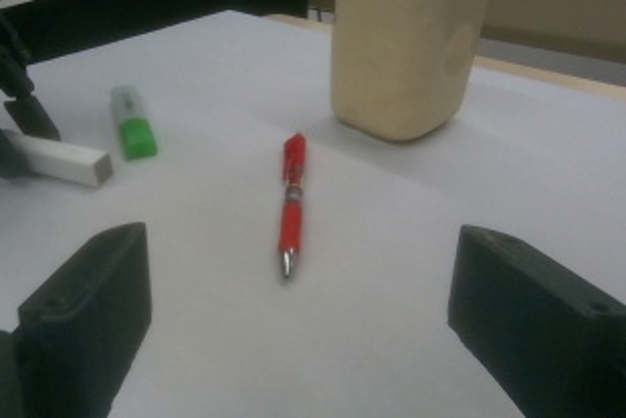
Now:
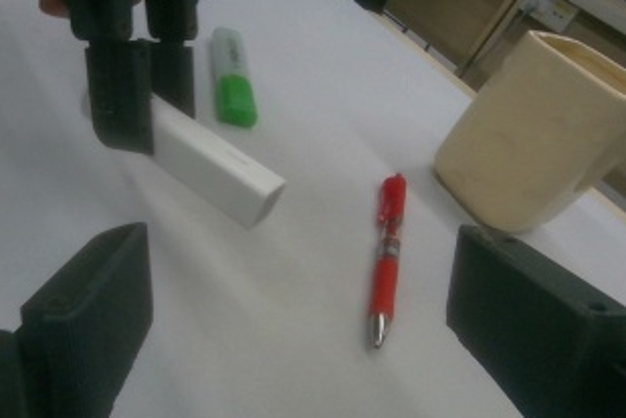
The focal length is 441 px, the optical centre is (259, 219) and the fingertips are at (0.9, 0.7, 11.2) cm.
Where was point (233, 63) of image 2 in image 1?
[128, 110]
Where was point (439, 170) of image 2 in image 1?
[338, 115]
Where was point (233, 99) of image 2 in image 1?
[130, 137]
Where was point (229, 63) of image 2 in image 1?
[125, 112]
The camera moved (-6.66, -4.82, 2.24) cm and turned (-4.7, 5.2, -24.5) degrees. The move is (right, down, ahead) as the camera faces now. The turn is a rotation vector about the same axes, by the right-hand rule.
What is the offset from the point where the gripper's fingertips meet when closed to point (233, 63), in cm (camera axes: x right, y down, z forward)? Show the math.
In image 1: (128, 110)
Lens distortion: small
Without the rotation = (128, 110) rotated by (4.7, -5.2, 24.5) degrees = (149, 12)
Shift in x = 149 - 233 = -84 px
Pixels from centre = 149 - 259 = -110 px
Depth = (focal length × move right - pixels from centre × move ahead) / shift = (441 × (-6.66) - (-110) × 2.24) / (-84) = (-2937.06 - (-246.4)) / (-84) = -2690.66 / (-84) = 32.0 cm
Right of the camera = (x - centre x) × depth / focal length = (233 - 259) × 32.0 / 441 = -1.9 cm
Down from the camera = (y - centre y) × depth / focal length = (63 - 219) × 32.0 / 441 = -11.3 cm
From the fingertips = (right, down, depth) - fingertips = (-1.9, -11.3, 32.0) - (0.9, 0.7, 11.2) = (-2.8, -12.0, 20.8) cm
Between the fingers? no
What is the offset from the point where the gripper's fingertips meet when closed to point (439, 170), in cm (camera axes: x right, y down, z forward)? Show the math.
In image 1: (338, 115)
Lens distortion: small
Without the rotation = (338, 115) rotated by (4.7, -5.2, 24.5) degrees = (343, 113)
Shift in x = 343 - 439 = -96 px
Pixels from centre = 343 - 259 = 84 px
Depth = (focal length × move right - pixels from centre × move ahead) / shift = (441 × (-6.66) - 84 × 2.24) / (-96) = (-2937.06 - 188.16) / (-96) = -3125.22 / (-96) = 32.6 cm
Right of the camera = (x - centre x) × depth / focal length = (439 - 259) × 32.6 / 441 = 13.3 cm
Down from the camera = (y - centre y) × depth / focal length = (170 - 219) × 32.6 / 441 = -3.6 cm
From the fingertips = (right, down, depth) - fingertips = (13.3, -3.6, 32.6) - (0.9, 0.7, 11.2) = (12.4, -4.3, 21.4) cm
Between the fingers? no
